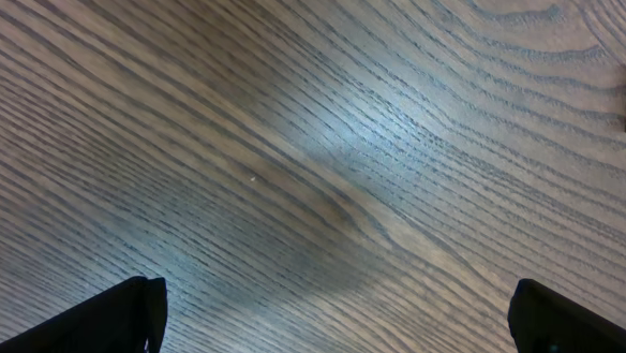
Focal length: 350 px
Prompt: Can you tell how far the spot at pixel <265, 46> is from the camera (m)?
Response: 0.146

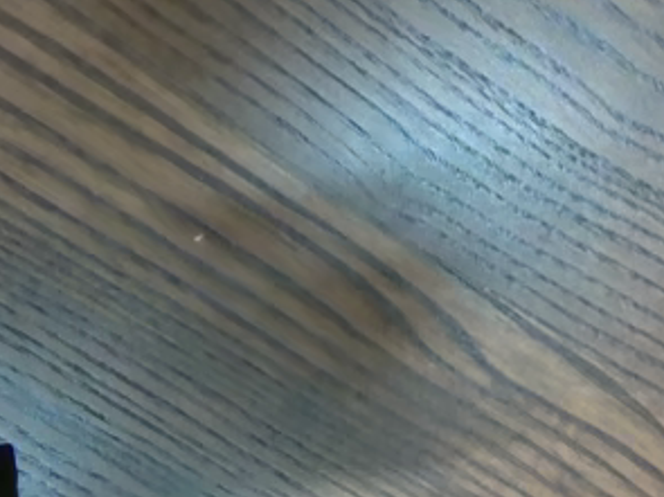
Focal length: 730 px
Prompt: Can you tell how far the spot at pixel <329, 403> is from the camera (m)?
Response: 0.167

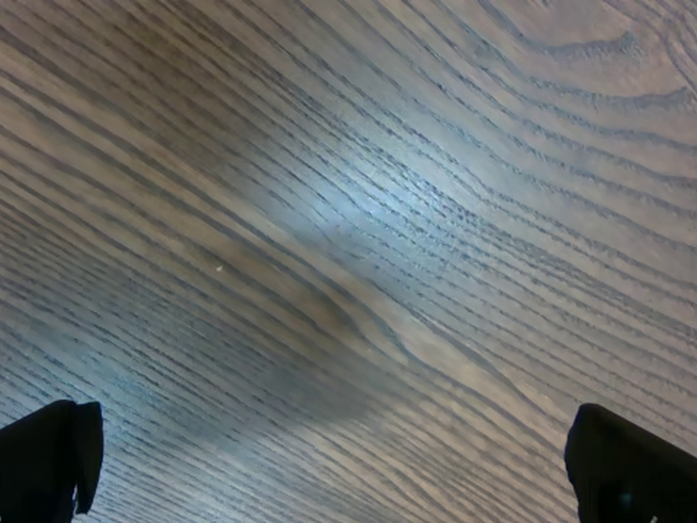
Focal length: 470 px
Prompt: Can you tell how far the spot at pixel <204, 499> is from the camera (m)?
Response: 0.166

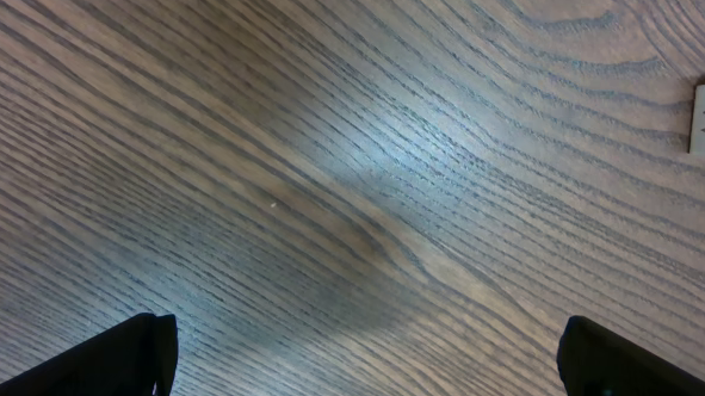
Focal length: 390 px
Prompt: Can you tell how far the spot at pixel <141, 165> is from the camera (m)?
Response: 0.146

